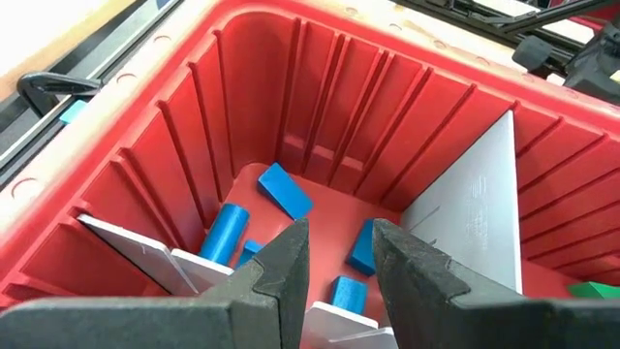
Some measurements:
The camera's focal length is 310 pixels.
Are both of these false from the camera's view: 'the blue block @ column 278, row 187 is left of the gripper' and 'the gripper is right of the blue block @ column 278, row 187'?
No
From the camera's angle, does the blue block @ column 278, row 187 head right if it's pushed away from the green block @ column 588, row 290?
No
If you spun the picture half a turn, which of the green block @ column 588, row 290 or the blue block @ column 278, row 187 would sit lower in the frame?
The blue block
Scanning the photo from top to bottom, which of the blue block @ column 278, row 187 or the green block @ column 588, row 290 would you reach first?
The blue block
